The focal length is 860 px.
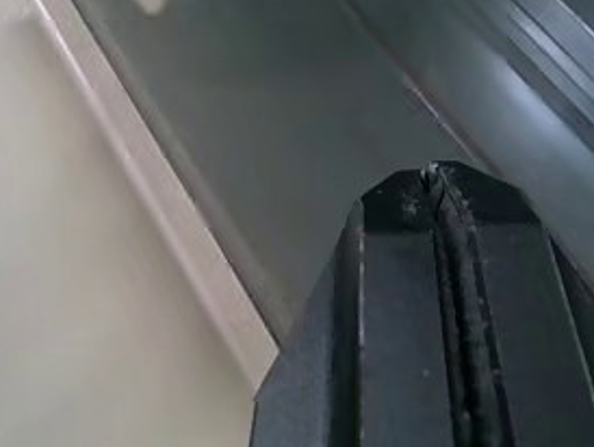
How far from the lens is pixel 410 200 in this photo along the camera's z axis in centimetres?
8.7

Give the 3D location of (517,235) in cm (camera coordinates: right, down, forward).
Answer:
(2.0, 0.1, 7.8)

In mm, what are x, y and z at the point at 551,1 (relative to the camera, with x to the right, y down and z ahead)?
(84, -74, 272)

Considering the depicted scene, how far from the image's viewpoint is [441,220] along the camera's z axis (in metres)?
0.083

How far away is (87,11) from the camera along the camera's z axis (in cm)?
25.3

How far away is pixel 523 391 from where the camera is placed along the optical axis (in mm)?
63

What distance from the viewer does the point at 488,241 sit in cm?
7.6

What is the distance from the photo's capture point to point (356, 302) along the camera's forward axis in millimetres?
70

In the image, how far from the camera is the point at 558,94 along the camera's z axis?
0.875ft

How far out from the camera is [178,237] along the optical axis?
21.6cm

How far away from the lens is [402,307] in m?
0.069
